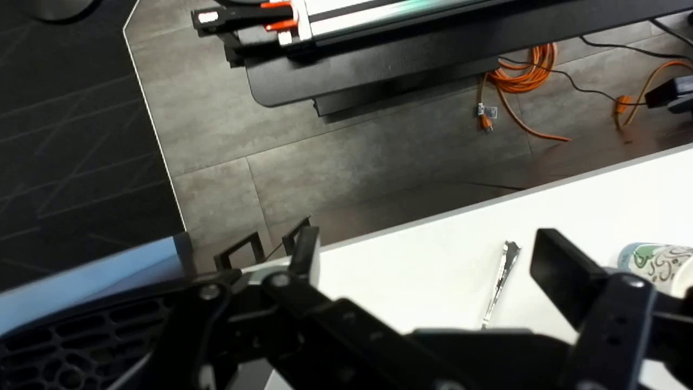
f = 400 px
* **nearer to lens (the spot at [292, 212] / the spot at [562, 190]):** The spot at [562, 190]
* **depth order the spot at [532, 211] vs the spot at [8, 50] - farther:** The spot at [8, 50]
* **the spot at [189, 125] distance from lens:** 1.27m
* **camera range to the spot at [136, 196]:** 1.25m
